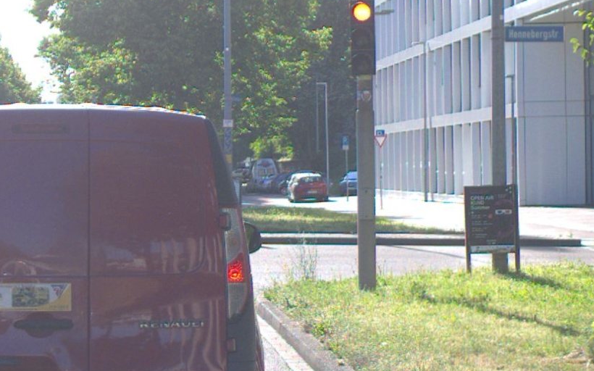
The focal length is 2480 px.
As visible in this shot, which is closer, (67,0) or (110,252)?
(110,252)

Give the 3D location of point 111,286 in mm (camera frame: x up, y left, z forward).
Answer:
(-402, 744, 9931)

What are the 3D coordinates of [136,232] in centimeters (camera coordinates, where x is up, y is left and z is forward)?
(-19, 64, 996)

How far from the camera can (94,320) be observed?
32.6 feet

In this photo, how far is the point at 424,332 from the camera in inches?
799

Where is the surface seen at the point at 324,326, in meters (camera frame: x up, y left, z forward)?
(-1.23, -0.24, 21.87)

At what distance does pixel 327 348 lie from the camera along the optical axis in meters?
19.8

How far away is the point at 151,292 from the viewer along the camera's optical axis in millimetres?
9943

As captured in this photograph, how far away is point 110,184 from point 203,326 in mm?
681

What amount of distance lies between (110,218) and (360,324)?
454 inches

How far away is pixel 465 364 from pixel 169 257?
7.29 metres

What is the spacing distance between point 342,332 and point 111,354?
34.9 ft

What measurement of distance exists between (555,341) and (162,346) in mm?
10124

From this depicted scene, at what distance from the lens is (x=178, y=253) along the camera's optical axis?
10000 mm

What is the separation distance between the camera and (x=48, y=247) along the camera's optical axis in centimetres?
990

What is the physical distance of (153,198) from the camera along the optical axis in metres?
9.99

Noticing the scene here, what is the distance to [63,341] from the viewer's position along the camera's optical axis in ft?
32.5

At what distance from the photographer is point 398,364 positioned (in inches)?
689

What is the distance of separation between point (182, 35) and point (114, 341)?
60.2 meters
